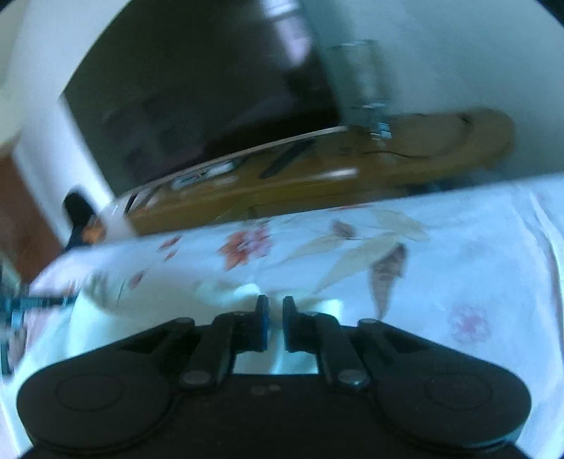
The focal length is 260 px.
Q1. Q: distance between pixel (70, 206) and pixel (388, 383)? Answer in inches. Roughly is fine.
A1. 106 inches.

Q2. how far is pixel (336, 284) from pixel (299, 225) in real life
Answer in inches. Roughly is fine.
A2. 4 inches.

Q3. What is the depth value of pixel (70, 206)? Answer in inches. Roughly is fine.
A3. 74 inches.

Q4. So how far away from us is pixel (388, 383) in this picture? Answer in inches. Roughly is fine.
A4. 2 inches.

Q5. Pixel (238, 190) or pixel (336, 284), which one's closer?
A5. Pixel (336, 284).

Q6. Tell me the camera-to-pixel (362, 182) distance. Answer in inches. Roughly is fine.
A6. 20 inches.

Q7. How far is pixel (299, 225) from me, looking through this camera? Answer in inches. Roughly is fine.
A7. 11 inches.

